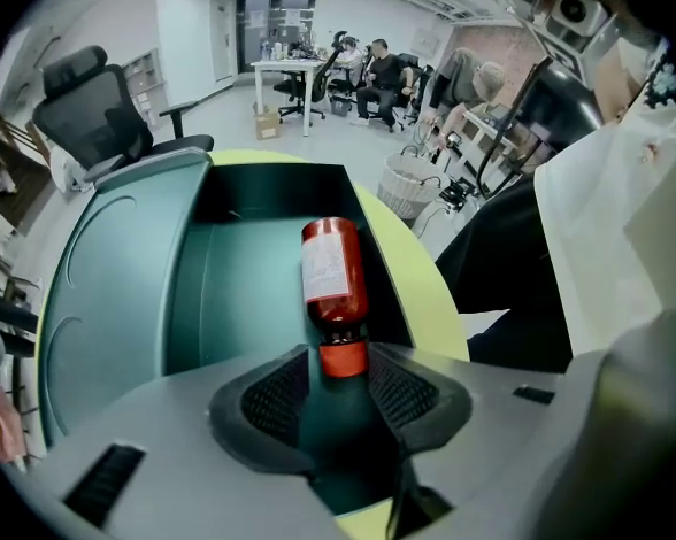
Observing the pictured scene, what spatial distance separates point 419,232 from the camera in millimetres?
1196

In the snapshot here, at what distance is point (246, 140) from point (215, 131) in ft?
1.98

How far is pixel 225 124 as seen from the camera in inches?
61.36

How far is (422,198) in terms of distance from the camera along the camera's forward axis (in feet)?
2.84

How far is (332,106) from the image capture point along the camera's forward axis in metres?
1.89

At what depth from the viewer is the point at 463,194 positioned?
1.39 meters

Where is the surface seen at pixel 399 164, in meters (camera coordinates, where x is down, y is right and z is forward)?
(-0.664, 0.392, 0.963)

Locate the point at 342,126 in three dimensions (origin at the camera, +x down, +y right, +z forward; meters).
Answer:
(-1.808, 0.053, 1.810)

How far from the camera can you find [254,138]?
1455 mm

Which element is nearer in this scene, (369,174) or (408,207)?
(408,207)

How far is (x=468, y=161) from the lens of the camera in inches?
75.71

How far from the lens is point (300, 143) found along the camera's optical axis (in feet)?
4.95

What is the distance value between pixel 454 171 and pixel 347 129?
4.690 ft

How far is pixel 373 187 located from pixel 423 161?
504mm

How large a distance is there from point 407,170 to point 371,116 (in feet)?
6.25

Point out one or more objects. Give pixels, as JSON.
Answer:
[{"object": "green box", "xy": [228, 295]}, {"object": "small bottle", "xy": [332, 271]}]
